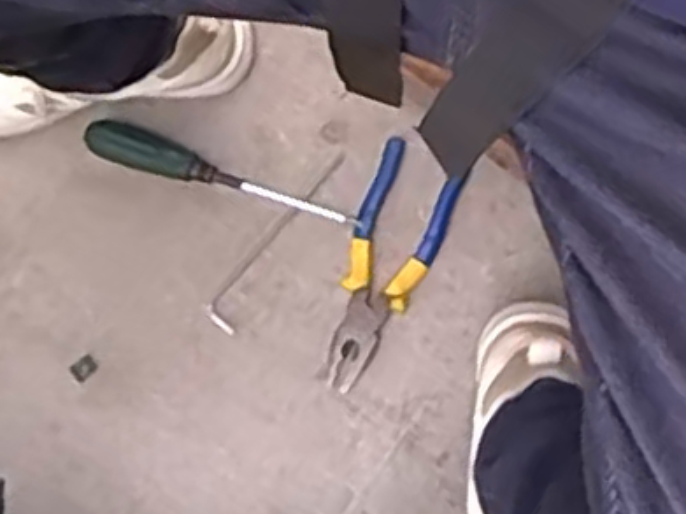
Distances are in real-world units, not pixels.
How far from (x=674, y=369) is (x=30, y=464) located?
2.015ft

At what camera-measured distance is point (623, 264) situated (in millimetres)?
388

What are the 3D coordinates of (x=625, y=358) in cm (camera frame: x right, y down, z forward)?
(10.0, 3.5, 38.5)

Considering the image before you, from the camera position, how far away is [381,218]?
83.6cm

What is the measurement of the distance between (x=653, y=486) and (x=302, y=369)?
0.503m

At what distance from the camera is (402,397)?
835 mm

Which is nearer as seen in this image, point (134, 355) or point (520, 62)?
point (520, 62)

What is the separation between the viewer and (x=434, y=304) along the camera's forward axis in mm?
836

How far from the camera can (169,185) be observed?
2.842 feet

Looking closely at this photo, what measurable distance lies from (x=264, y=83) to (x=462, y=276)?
222mm

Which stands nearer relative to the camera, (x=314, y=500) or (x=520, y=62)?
(x=520, y=62)

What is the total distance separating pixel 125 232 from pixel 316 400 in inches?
7.93

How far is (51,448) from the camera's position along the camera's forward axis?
85.7cm

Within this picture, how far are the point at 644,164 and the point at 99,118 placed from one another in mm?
585

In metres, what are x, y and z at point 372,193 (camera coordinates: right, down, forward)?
(0.024, -0.051, 0.841)

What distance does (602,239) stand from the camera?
1.303 feet

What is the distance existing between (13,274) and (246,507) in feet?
0.849

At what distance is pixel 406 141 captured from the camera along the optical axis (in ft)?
2.757

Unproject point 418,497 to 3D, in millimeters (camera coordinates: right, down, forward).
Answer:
(57, 175, 826)

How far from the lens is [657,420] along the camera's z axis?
1.194 ft
